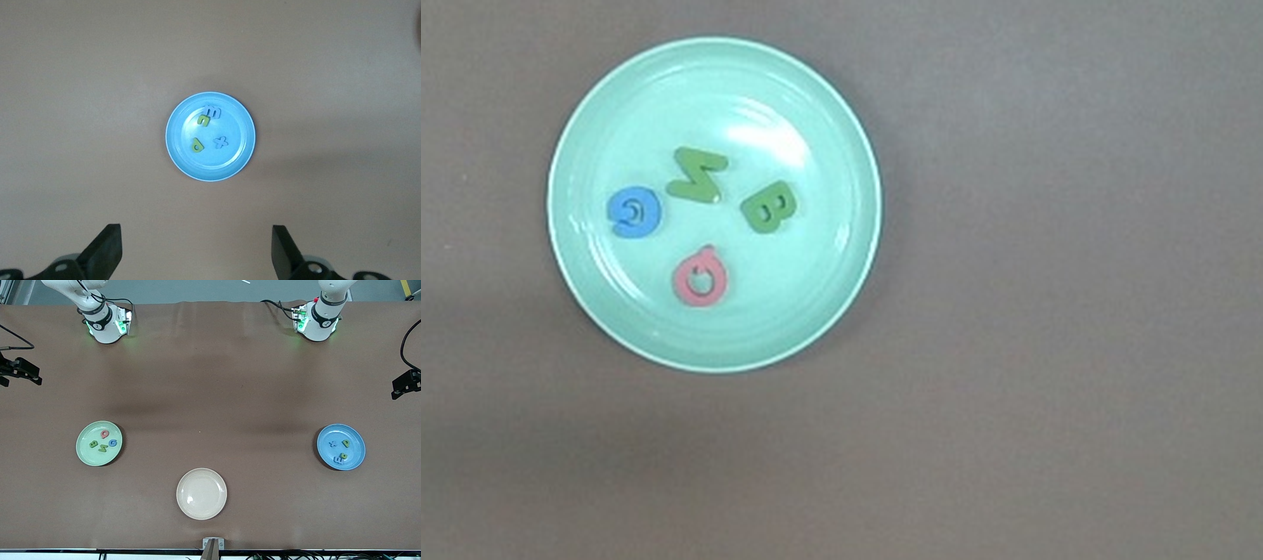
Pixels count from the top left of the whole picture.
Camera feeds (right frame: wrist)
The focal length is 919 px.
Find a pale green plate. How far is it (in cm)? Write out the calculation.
Position in the image: (613, 293)
Opposite edges: (715, 38), (715, 372)
Apparent span = 372 - 38 = 334 px
True span ~ 19.9 cm
Depth = focal length * true span / apparent span = 919 * 19.9 / 334 = 54.8 cm
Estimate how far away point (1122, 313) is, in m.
0.575
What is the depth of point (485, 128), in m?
0.564
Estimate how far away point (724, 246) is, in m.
0.569
